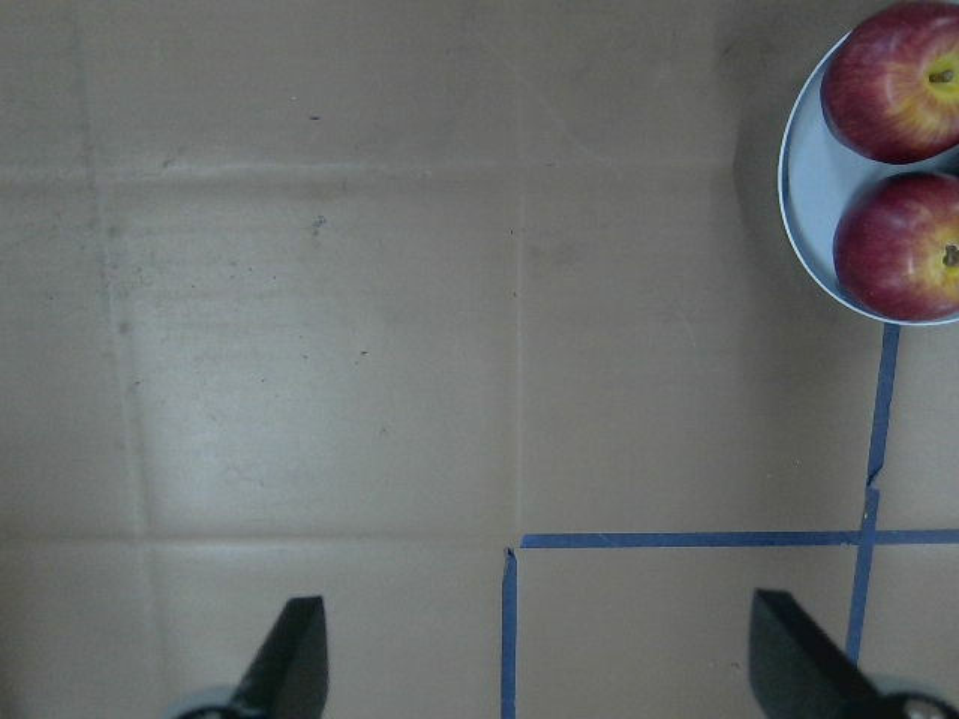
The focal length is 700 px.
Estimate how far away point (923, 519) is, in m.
0.457
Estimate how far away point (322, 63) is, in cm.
40.0
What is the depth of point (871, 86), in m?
0.340
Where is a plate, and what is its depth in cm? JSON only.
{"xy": [820, 173], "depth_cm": 40.4}
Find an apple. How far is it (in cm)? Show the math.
Pixel: (896, 232)
Endpoints: (896, 176), (896, 319)
Apparent size = 319 - 176 = 143 px
True size ≈ 7.7 cm
Depth = focal length × true size / apparent size = 700 × 7.7 / 143 = 37.7 cm
